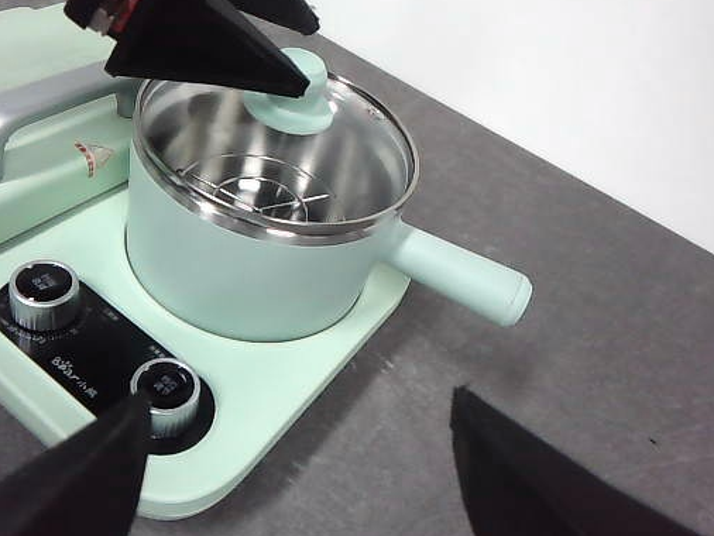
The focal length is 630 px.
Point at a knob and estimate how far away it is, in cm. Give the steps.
Pixel: (43, 288)
Opposite edges: (44, 261), (44, 330)
Size in the image = 330 − 261 = 69 px
Physical size ≈ 3.6 cm
Depth = focal length × physical size / size in the image = 630 × 3.6 / 69 = 32.9 cm
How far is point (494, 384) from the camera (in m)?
0.453
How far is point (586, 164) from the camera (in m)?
0.685
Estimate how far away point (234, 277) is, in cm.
32.1
